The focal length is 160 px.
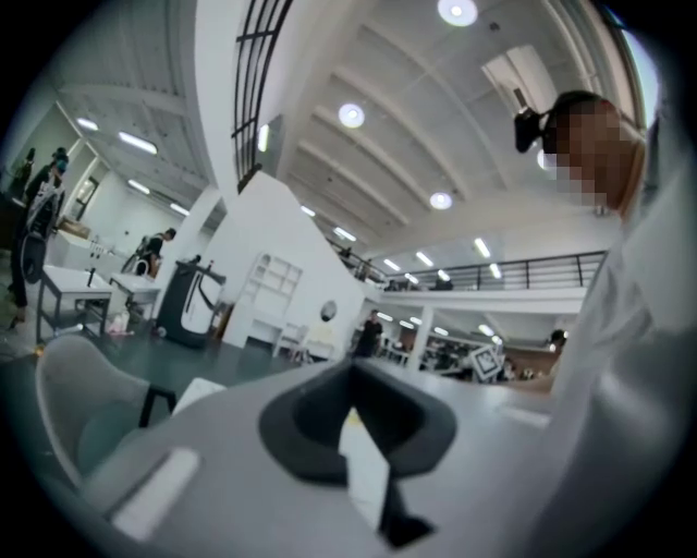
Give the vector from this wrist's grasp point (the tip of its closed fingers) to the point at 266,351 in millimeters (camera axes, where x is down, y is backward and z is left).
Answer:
(1337, -2765, 1639)

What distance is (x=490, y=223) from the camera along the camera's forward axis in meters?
3.809

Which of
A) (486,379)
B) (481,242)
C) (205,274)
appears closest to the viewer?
(486,379)

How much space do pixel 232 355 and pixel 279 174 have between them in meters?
5.822

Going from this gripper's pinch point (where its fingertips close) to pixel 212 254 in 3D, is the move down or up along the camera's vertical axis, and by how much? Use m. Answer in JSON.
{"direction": "up", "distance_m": 0.585}

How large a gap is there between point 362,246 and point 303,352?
24.693ft

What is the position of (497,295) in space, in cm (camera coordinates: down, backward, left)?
(34.6, -299.1, -336.9)

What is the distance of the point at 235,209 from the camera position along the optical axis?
296.0 centimetres

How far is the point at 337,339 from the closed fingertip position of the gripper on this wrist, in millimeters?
4134

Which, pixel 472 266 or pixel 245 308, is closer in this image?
pixel 245 308

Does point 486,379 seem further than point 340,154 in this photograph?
No

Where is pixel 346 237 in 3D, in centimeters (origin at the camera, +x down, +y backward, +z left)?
(-238.4, -874.2, 14.0)

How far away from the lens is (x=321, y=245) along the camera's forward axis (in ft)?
12.848

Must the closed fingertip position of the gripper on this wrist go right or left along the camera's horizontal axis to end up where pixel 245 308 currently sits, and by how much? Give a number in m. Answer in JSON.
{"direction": "left", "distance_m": 1.828}

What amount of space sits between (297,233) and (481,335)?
29.222ft

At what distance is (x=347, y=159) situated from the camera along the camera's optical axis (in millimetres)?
5058

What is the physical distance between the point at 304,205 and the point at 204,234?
4.746m

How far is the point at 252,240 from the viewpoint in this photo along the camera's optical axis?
310.2 centimetres

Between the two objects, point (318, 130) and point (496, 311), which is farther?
point (318, 130)

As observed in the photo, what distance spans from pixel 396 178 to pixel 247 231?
5050 mm

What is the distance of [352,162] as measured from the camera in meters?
5.143

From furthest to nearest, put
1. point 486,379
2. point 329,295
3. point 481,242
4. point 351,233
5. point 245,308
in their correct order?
point 351,233 > point 481,242 > point 329,295 > point 245,308 > point 486,379

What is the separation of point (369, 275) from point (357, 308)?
114.41 inches

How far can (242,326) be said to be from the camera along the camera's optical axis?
8.277 feet

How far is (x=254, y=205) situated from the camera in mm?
3146

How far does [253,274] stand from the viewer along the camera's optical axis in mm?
2989

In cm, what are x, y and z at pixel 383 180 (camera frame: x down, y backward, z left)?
(-371.3, -543.9, -127.1)
